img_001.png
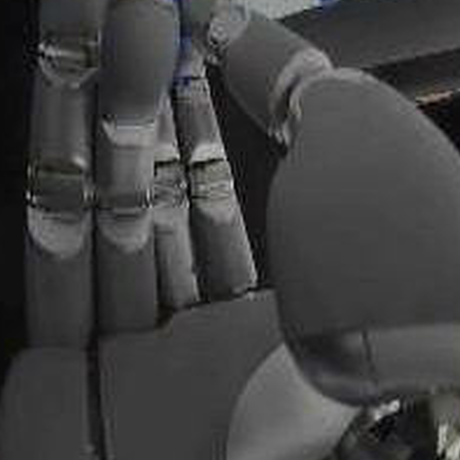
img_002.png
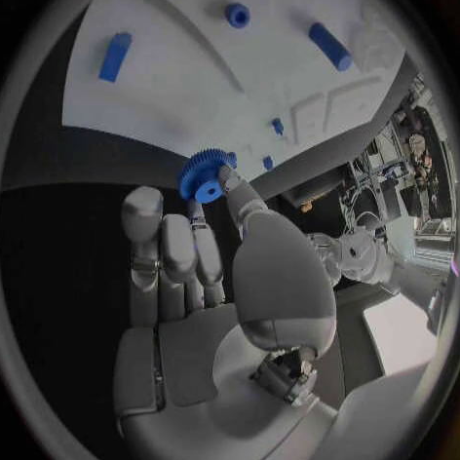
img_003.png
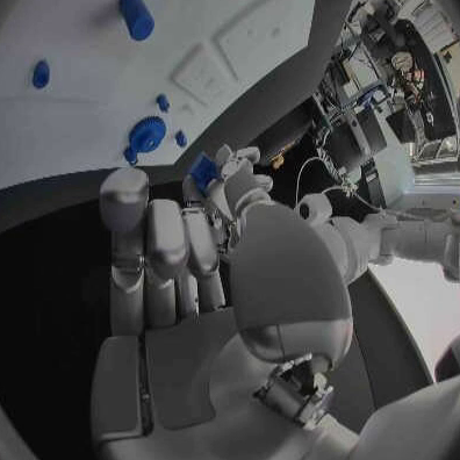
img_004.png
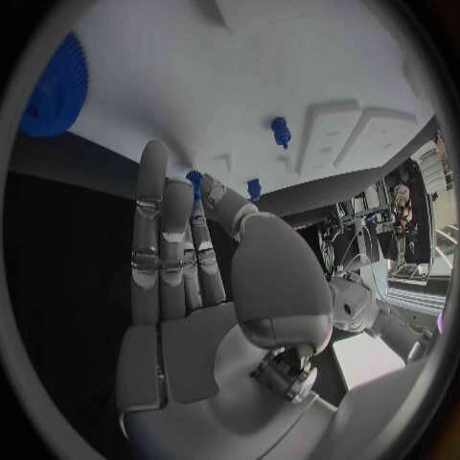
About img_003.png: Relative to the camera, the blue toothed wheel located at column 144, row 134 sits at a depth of 18.7 centimeters.
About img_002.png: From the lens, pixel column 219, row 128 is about 15.2 centimeters away.
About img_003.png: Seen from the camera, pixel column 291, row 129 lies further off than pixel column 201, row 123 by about 88.2 centimeters.
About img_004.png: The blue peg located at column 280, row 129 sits 8.8 centimeters from the camera.
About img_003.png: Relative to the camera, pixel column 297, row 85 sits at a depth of 35.9 centimeters.
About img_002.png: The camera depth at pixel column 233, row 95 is 11.2 centimeters.
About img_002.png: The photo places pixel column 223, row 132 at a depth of 16.1 centimeters.
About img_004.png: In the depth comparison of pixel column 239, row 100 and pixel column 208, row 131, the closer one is pixel column 239, row 100.
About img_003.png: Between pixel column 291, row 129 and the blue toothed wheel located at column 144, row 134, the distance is 131.3 centimeters.
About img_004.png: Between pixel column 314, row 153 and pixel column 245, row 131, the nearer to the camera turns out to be pixel column 245, row 131.
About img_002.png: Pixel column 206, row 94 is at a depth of 10.2 centimeters.
